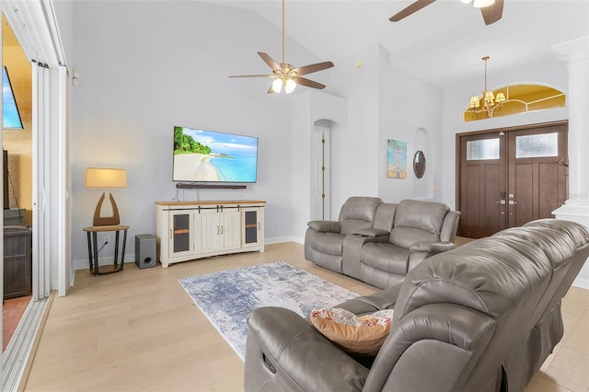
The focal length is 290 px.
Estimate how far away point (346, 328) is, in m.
1.134
